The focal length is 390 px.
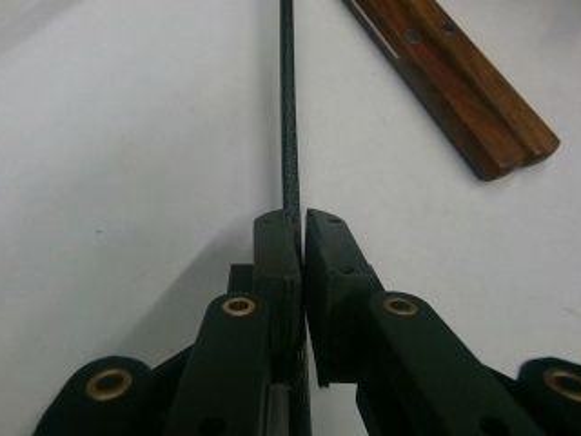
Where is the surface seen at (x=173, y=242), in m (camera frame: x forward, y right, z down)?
(0.115, -0.035, 0.007)

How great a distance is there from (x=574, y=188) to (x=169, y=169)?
0.487 ft

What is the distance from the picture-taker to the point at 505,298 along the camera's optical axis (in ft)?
0.433

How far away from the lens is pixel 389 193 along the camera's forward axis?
0.137 m

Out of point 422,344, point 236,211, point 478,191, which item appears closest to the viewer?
point 422,344

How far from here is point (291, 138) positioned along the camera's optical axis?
135mm

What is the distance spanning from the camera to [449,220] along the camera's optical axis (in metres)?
0.139

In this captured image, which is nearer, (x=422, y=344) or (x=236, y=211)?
(x=422, y=344)

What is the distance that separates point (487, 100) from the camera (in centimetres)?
14.8

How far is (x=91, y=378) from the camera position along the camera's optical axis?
0.054 metres

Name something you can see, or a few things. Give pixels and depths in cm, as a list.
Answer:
- wooden handles (463, 89): 14.8 cm
- thin black chopstick (287, 109): 13.9 cm

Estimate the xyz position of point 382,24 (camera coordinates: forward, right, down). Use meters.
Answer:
(0.154, 0.035, -0.075)

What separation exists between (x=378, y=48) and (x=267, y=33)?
0.045 meters

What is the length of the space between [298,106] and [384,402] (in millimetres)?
105

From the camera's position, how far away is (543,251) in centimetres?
14.2

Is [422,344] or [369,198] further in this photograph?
[369,198]

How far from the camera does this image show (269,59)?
14.8cm

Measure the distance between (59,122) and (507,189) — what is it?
0.157 metres
